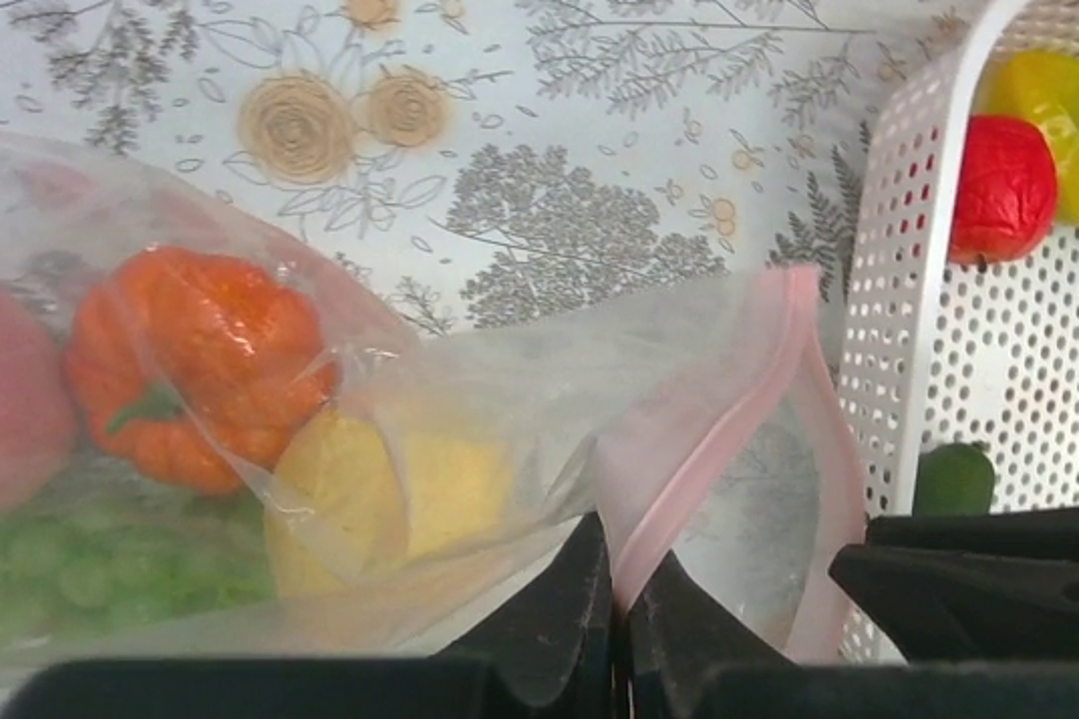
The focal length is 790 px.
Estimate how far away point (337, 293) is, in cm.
29.9
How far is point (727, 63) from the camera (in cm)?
34.5
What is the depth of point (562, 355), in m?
0.330
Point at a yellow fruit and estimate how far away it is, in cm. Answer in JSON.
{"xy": [383, 498], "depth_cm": 29.1}
